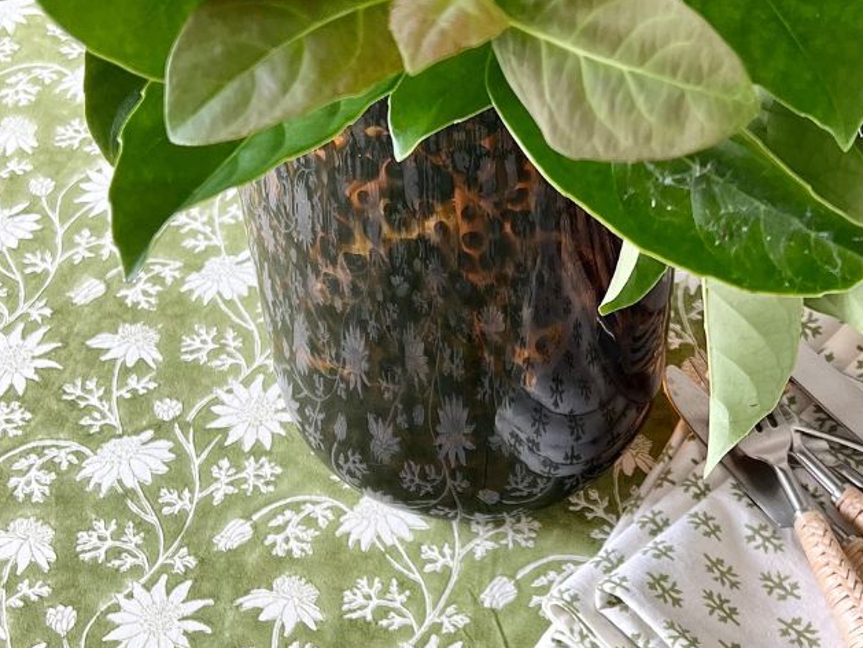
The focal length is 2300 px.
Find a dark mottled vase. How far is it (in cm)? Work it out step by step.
Location: (447, 321)
Edge pixels: (283, 166), (609, 463)
Span in the image = √((609 − 283)² + (463 − 166)²) = 441 px
Physical span ≈ 18.1 cm
Distance = focal length × physical span / span in the image = 2300 × 18.1 / 441 = 94.4 cm
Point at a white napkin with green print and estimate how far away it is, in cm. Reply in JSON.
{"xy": [758, 599], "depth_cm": 103.0}
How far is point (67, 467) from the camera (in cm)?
111.9
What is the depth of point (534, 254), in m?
0.907
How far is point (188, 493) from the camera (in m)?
1.110
